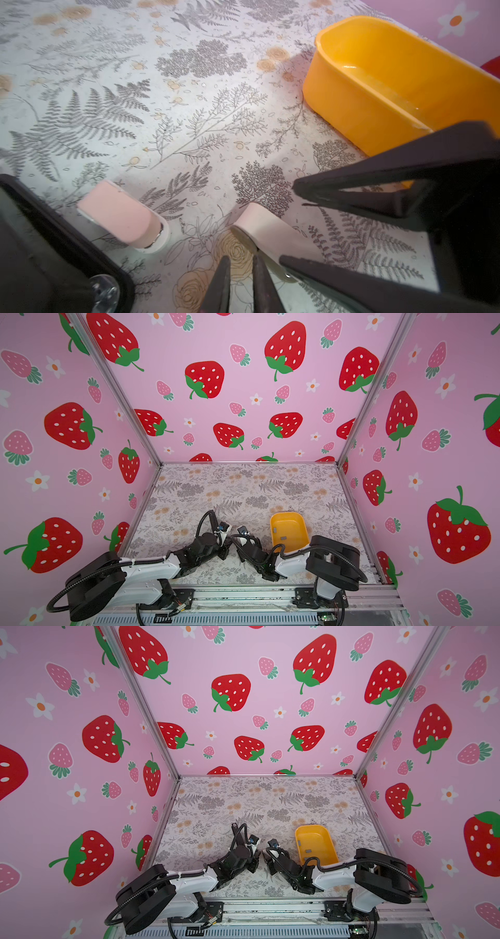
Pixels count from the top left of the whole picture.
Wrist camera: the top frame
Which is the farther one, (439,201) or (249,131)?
(249,131)

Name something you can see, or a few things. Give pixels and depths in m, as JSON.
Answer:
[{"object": "yellow tray", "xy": [352, 103], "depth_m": 0.184}]

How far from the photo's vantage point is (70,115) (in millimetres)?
188

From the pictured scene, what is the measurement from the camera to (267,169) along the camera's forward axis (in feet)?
0.614

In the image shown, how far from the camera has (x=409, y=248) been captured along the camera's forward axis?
16.6 centimetres

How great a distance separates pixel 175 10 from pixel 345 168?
390 millimetres

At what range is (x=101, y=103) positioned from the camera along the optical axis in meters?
0.201

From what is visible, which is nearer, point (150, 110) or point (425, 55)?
point (150, 110)

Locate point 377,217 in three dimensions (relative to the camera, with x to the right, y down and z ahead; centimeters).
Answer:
(8.3, 3.1, 10.8)

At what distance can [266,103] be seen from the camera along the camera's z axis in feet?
0.770

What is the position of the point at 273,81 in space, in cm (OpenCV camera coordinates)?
(4.5, -11.3, 25.7)

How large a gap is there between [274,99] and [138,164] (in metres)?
0.180

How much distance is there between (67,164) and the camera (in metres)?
0.163

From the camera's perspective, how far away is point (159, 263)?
136 mm

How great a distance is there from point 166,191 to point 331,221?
16.0cm

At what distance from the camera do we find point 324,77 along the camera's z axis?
0.192 m

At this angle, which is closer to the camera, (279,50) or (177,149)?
(177,149)

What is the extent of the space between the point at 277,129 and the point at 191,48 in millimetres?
185
